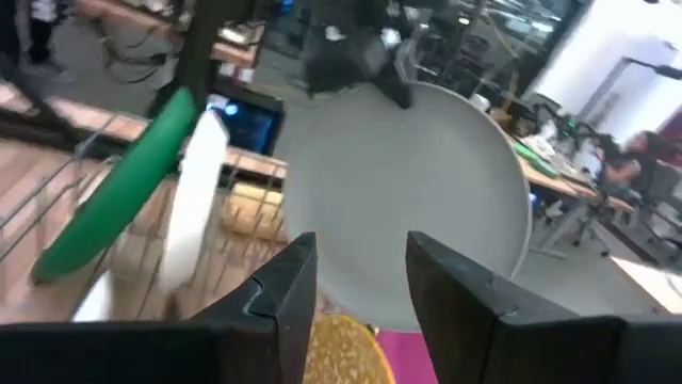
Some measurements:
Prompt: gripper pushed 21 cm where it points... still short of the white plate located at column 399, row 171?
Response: yes

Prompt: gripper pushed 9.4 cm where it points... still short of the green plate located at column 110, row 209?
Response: yes

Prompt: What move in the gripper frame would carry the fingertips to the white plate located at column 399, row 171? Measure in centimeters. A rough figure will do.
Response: 5 to the right, then 6 down, then 27 forward

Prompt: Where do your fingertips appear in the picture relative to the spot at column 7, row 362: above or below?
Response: above

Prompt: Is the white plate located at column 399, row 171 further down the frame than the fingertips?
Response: no

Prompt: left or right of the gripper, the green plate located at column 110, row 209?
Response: left

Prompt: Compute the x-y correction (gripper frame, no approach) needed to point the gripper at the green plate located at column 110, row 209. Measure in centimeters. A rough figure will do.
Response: 21 to the left, then 7 down

